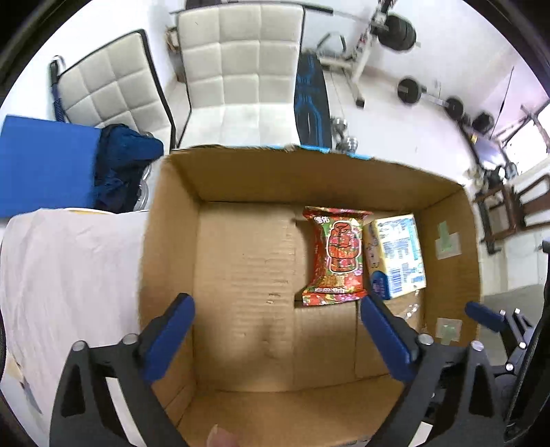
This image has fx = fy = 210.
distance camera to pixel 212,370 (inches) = 8.0
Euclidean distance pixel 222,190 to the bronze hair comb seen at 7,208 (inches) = not found
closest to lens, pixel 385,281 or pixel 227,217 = pixel 385,281
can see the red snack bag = yes
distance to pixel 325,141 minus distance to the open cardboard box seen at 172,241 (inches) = 34.3
